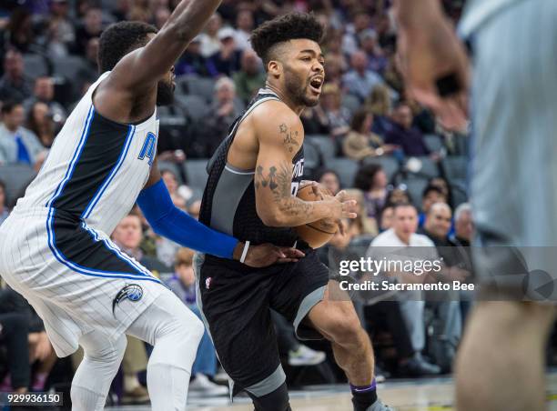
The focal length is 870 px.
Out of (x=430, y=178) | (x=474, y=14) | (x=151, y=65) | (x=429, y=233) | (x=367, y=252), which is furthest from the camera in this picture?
(x=430, y=178)

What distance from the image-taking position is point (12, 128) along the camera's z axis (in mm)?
9148

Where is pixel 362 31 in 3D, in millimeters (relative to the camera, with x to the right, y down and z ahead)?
(1533, -3174, 15883)

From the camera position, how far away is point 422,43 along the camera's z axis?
2104mm

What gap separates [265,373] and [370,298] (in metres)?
1.48

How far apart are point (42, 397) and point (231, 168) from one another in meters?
2.55

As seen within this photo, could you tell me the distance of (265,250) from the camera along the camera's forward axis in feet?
14.6

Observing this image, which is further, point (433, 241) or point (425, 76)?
point (433, 241)

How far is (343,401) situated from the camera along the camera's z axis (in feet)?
22.5

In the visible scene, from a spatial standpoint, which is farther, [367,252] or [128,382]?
[128,382]

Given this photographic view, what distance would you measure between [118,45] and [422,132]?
380 inches

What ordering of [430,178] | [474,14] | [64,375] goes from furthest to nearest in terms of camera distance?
[430,178]
[64,375]
[474,14]

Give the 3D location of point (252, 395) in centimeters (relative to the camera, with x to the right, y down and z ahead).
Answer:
(-13, 98, 452)

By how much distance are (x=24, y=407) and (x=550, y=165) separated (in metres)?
5.09

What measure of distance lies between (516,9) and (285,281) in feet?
9.03

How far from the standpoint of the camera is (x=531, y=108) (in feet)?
6.42

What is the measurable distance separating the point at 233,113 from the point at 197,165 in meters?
1.08

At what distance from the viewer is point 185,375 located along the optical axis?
3891 millimetres

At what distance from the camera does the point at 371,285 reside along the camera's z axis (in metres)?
5.16

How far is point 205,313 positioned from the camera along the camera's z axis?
4.63 metres

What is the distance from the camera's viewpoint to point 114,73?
4008 millimetres

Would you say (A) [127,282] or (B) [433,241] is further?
(B) [433,241]

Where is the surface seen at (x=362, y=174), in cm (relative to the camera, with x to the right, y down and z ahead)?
(97, -36, 1006)
